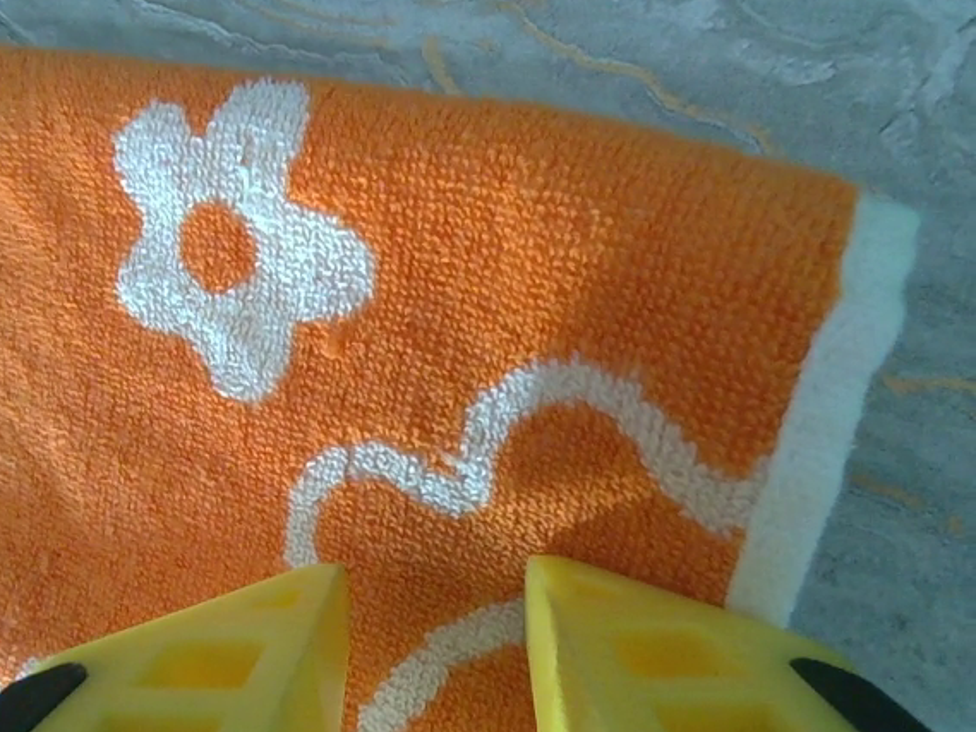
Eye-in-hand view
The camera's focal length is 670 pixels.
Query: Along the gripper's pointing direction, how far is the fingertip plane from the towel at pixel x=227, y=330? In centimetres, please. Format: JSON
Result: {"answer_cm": 3.3}
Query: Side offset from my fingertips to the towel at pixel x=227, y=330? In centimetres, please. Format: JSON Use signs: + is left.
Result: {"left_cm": 3.5}
